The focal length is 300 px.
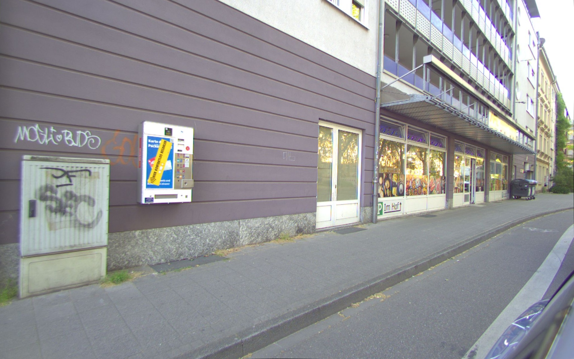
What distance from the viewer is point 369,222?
26.2ft

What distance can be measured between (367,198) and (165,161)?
5623 mm

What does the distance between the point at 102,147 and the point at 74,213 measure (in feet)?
2.85

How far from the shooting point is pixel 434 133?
38.9ft

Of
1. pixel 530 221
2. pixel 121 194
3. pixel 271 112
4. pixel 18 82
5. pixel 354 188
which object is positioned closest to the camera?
pixel 18 82

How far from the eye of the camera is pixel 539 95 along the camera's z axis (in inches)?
1155

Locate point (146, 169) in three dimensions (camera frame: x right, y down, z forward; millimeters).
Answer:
(-1738, -78, 3790)

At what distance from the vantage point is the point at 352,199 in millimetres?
7727

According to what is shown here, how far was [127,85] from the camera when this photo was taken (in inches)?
152

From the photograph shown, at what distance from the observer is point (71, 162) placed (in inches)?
127

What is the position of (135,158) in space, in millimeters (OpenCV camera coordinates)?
(-1972, -229, 3970)

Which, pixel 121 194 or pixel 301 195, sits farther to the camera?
pixel 301 195

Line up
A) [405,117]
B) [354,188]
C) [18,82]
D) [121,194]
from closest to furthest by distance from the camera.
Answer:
[18,82]
[121,194]
[354,188]
[405,117]

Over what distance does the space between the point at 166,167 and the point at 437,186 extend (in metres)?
10.9

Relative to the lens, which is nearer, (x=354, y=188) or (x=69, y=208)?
(x=69, y=208)

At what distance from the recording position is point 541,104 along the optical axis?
104 ft

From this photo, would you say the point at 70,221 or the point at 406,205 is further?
the point at 406,205

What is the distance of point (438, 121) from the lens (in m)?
10.8

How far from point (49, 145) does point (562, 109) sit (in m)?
61.2

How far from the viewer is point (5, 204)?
10.1ft

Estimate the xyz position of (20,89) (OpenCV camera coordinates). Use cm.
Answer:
(-279, -88, 315)

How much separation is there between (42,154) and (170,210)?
1635 mm

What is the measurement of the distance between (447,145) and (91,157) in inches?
512
